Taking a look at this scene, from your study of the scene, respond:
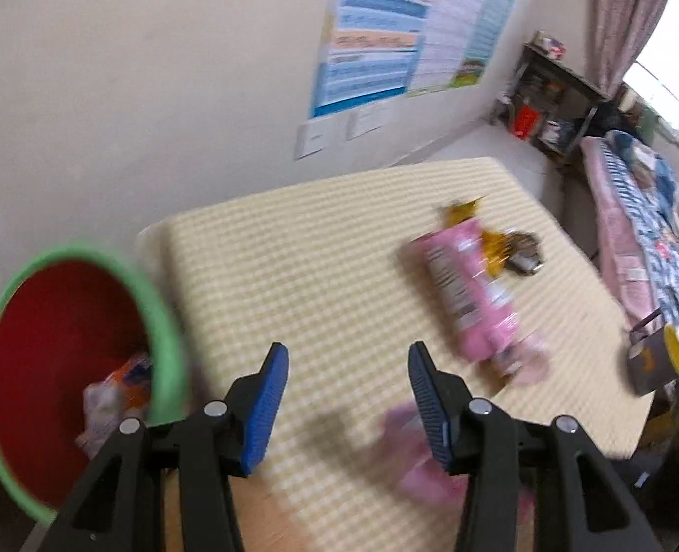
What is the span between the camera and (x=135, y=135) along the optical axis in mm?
303

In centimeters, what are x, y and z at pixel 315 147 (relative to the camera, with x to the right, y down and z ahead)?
(-5.5, -29.1, 65.0)

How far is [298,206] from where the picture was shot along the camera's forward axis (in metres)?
0.328

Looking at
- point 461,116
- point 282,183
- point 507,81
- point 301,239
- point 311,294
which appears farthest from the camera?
point 507,81

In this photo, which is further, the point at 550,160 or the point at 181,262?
the point at 550,160

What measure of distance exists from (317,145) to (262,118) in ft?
0.663

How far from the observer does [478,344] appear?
0.243 m

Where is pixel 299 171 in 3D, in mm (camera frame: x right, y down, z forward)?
(-93, -238, 667)

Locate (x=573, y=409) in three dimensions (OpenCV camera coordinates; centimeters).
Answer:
(26.0, 15.0, 24.2)

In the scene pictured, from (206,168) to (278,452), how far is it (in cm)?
43.7

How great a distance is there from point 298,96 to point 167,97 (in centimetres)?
26.1

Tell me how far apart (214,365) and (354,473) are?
0.435 feet

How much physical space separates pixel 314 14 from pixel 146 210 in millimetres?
418

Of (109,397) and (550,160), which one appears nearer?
(109,397)

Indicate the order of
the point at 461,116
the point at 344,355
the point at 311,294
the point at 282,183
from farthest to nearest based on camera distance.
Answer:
the point at 461,116 > the point at 282,183 > the point at 311,294 > the point at 344,355

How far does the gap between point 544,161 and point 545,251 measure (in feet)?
6.499

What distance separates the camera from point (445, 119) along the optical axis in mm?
1202

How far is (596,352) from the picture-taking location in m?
0.293

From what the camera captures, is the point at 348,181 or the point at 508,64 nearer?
the point at 348,181

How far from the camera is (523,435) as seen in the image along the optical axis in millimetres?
65

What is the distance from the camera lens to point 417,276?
12.01 inches

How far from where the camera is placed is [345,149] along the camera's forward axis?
0.756 meters

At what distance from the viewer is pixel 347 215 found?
1.098ft
